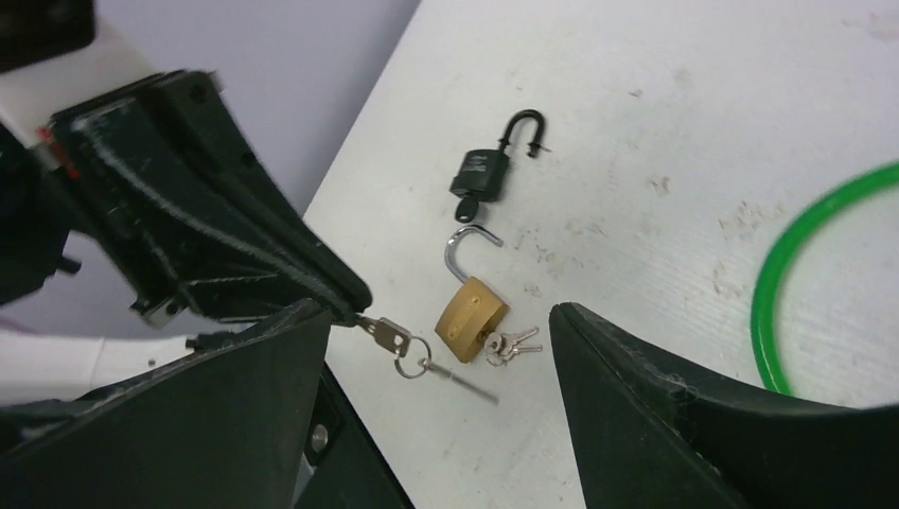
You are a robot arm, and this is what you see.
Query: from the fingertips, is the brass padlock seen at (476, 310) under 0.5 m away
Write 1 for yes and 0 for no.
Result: 1
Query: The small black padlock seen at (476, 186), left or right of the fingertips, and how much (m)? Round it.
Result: Best guess: 0.03 m to the right.
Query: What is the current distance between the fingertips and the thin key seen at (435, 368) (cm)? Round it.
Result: 32 cm, roughly.
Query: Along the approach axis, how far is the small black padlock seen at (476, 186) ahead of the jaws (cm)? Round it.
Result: About 27 cm along the axis.
